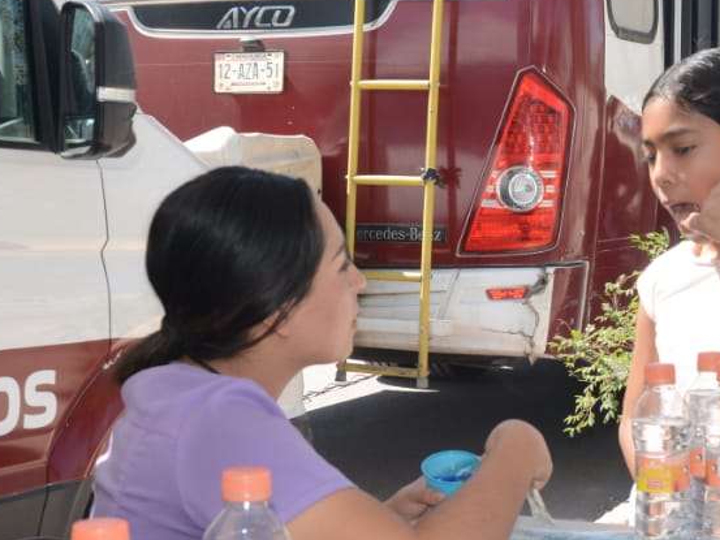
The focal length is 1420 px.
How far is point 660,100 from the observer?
9.99ft

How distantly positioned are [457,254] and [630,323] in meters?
0.75

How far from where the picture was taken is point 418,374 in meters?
5.56

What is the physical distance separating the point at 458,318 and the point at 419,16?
3.96 feet

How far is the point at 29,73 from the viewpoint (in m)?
3.63

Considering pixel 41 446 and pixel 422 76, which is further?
pixel 422 76

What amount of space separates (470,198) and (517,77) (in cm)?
51

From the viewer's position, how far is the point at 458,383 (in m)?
9.16

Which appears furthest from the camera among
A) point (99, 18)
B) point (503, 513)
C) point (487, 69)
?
point (487, 69)

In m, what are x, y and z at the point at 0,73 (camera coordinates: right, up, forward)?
(-0.85, 0.47, 3.56)

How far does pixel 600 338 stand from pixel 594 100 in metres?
0.97

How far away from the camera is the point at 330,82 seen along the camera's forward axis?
231 inches

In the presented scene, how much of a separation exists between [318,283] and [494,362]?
390cm

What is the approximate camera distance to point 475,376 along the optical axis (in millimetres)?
7735

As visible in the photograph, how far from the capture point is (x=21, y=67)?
3.62m

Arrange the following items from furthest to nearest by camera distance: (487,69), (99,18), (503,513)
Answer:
(487,69)
(99,18)
(503,513)

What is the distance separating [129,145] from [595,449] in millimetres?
4126

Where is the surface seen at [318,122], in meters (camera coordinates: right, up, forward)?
(-0.17, 0.60, 5.90)

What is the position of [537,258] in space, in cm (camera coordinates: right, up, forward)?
(70, 5, 557)

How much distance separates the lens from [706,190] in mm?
3030

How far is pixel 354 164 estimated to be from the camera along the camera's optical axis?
5.75 m

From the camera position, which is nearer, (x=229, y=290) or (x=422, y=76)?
(x=229, y=290)

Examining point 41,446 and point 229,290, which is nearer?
point 229,290
